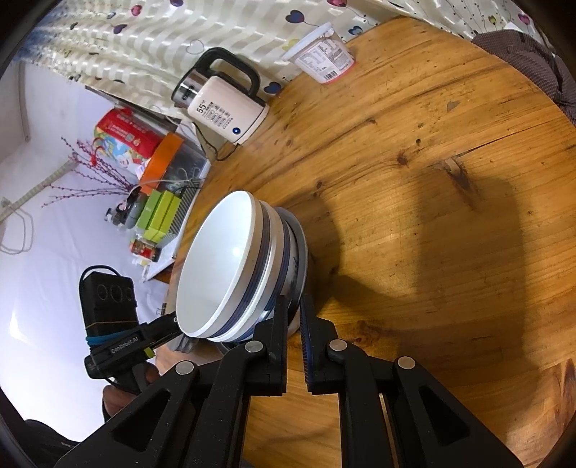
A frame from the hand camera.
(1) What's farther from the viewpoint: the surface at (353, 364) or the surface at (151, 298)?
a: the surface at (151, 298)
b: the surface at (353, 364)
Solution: a
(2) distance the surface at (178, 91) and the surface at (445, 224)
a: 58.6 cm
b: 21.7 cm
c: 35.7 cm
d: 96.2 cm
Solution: a
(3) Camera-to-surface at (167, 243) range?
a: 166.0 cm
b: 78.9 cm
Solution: b
